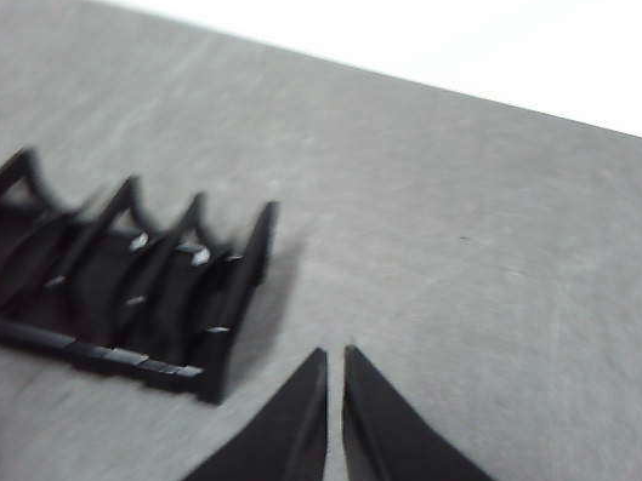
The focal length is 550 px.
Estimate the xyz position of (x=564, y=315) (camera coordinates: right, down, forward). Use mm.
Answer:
(208, 64, 465)

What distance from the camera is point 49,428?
1.071 feet

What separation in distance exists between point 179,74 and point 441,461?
2.038 feet

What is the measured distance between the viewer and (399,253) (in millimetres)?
484

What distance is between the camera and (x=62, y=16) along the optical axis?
0.670 metres

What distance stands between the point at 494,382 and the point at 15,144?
452 millimetres

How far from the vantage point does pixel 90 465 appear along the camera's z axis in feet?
1.034

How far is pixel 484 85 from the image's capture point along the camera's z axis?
0.719 meters

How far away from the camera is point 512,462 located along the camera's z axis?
1.184ft

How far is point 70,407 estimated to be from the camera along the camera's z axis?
337mm

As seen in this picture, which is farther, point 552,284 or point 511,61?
point 511,61

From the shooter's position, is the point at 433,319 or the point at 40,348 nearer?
the point at 40,348

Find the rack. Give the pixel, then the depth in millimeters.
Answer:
[118,279], 375 millimeters

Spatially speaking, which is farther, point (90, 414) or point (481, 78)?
point (481, 78)

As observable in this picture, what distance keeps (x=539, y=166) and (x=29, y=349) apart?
0.538 m

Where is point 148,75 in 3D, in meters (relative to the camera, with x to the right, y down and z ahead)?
(-0.192, -0.184, 0.614)

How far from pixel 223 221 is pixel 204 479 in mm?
409

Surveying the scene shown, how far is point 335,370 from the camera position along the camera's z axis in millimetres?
387
